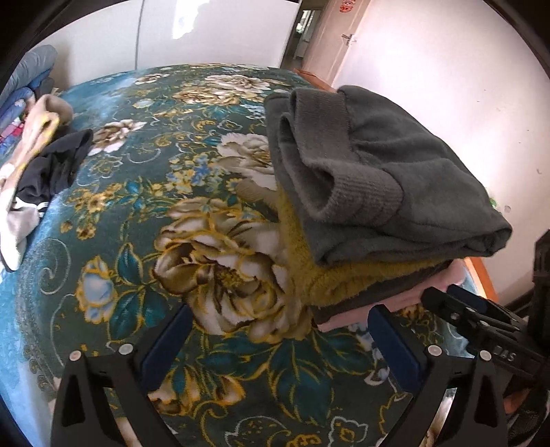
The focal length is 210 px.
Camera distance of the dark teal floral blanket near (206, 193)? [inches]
12.0 in

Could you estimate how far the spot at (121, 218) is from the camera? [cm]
24.2 cm

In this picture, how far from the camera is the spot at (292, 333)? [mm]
223 mm

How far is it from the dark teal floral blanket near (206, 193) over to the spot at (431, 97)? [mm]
1927 mm

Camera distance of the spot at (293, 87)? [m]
0.723 m

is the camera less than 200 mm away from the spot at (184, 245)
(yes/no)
no

